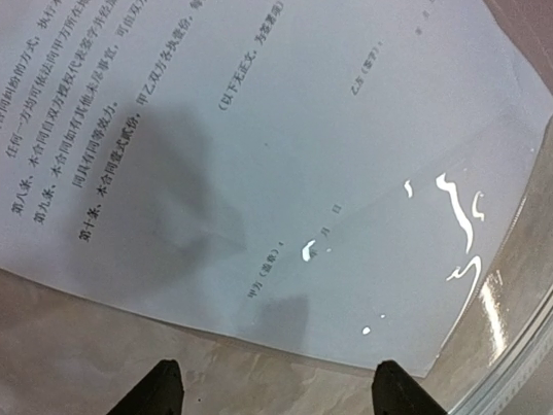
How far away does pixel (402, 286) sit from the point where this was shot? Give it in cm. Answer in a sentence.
Pixel (402, 286) lies at roughly 18 cm from the camera.
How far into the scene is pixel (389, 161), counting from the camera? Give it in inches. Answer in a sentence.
The range from the camera to pixel (389, 161) is 6 in.
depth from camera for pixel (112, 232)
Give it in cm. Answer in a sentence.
The estimated depth of pixel (112, 232) from the camera is 12 cm.
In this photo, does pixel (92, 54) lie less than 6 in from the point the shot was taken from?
Yes
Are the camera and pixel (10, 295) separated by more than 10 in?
No
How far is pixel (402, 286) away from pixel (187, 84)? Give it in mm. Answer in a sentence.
Going straight from pixel (402, 286) to pixel (187, 84) covers 144 mm.
